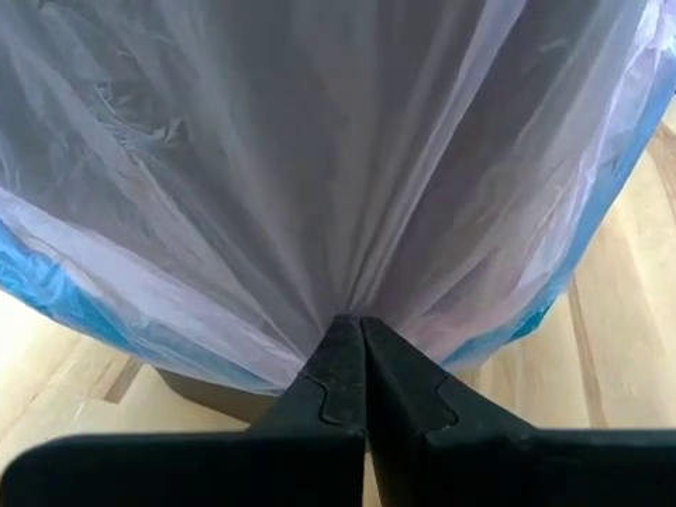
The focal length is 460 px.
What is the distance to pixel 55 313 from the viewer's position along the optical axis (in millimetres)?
129

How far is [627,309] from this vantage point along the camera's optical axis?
27.2 centimetres

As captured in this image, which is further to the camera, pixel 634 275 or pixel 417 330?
pixel 634 275

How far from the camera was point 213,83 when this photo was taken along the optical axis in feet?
0.324

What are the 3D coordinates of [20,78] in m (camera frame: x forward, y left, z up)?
(0.104, 0.075, 0.041)

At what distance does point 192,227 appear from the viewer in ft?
0.367

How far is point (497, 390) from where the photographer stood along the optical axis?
0.233m

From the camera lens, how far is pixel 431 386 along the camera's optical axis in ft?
0.227

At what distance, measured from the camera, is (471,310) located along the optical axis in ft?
0.405

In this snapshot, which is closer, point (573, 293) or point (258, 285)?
point (258, 285)

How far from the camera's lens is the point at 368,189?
0.347 ft

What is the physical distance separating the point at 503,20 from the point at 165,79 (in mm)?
73

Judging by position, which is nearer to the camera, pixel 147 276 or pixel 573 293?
pixel 147 276

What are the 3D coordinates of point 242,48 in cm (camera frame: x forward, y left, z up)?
(9.5, 2.0, 4.3)

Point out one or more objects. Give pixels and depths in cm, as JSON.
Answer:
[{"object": "lilac bag", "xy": [289, 183], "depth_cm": 10.6}]

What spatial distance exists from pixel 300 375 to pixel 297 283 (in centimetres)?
4.3

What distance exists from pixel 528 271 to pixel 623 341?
17.6cm

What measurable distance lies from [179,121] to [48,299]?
68 mm
